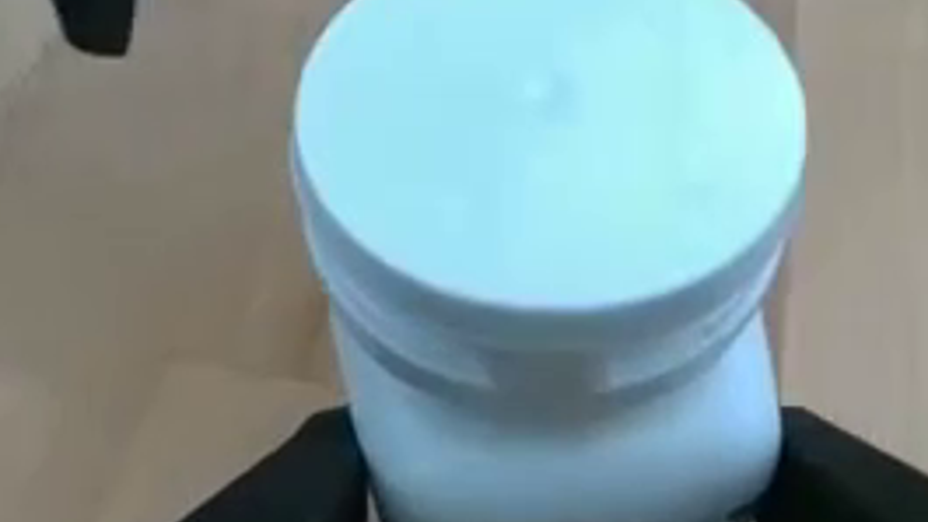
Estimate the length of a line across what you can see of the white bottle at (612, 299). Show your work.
Real size: about 3.6 cm
Endpoints: (342, 365), (774, 260)
Size in pixels = sqrt((774 - 342)^2 + (365 - 260)^2) = 445 px
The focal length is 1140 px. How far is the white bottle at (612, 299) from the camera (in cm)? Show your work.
Distance = focal length * real size / size in pixels = 1140 * 3.6 / 445 = 9.2 cm
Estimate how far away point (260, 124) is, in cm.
20.5
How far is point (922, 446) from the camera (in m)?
0.169
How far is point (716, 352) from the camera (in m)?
0.086
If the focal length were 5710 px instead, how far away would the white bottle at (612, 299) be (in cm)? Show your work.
Distance = focal length * real size / size in pixels = 5710 * 3.6 / 445 = 46.2 cm
